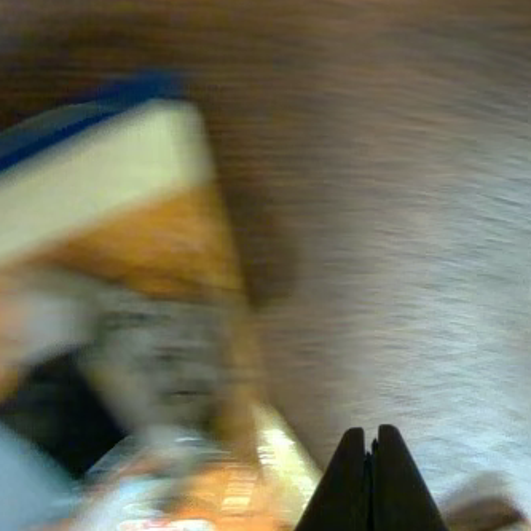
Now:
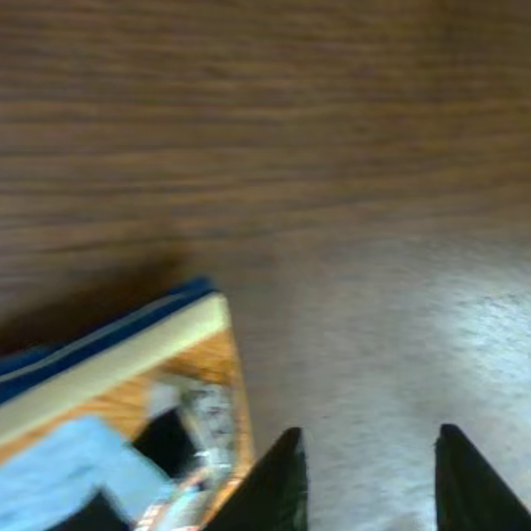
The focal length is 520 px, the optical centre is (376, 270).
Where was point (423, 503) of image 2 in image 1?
[517, 461]
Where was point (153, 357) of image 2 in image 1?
[21, 236]
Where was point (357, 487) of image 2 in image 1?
[429, 439]
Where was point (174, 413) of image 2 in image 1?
[74, 357]
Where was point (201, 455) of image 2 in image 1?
[141, 436]
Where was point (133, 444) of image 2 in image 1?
out of view
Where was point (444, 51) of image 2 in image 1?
out of view
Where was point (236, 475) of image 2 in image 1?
[223, 460]
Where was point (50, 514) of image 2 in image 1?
out of view
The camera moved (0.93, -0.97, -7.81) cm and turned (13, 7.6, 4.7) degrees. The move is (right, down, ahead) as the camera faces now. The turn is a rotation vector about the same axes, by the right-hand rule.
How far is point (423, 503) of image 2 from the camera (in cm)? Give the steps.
Match in image 1: (517, 461)
Lens distortion: small
Without the rotation = (517, 461) rotated by (-13, -7.6, -4.7) degrees = (478, 590)
Shift in y = 590 − 503 = 87 px
Pixels from centre = 590 − 270 = 320 px
Depth = (focal length × move down − pixels from centre × move ahead) ÷ shift = (520 × (-0.97) − 320 × (-7.81)) ÷ 87 = (-504.4 − (-2499.2)) ÷ 87 = 1994.8 ÷ 87 = 22.9 cm
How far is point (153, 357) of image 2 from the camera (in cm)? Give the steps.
Match in image 1: (21, 236)
Lens distortion: small
Without the rotation = (21, 236) rotated by (-13, -7.6, -4.7) degrees = (-96, 394)
Shift in x = -96 − 153 = -249 px
Pixels from centre = -96 − 376 = -472 px
Depth = (focal length × move right − pixels from centre × move ahead) ÷ shift = (520 × 0.93 − (-472) × (-7.81)) ÷ (-249) = (483.6 − 3686.32) ÷ (-249) = -3202.72 ÷ (-249) = 12.9 cm
